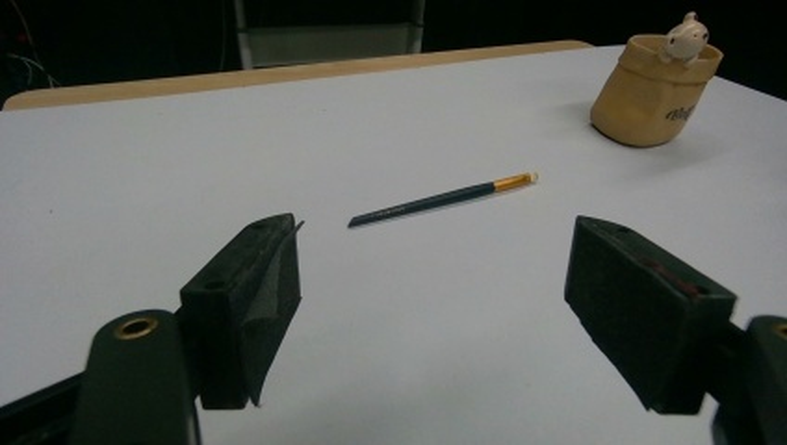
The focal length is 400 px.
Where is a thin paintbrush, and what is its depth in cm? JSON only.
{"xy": [503, 184], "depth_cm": 29.0}
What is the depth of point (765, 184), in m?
0.33
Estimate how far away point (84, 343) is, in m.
0.17
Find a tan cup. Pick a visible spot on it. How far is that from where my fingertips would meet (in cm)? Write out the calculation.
Where the fingertips would meet: pixel (428, 249), depth ~ 11.4 cm
Tan cup: pixel (652, 91), depth ~ 33.2 cm
Ahead = object depth - fingertip depth = 33.2 - 11.4 = 21.8 cm
Right of the fingertips ~ 20.5 cm
Down from the fingertips ~ -11.7 cm
Total distance = sqrt(ahead**2 + right**2 + down**2) = sqrt(21.8**2 + 20.5**2 + (-11.7)**2) = 32.1 cm
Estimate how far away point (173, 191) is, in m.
0.26
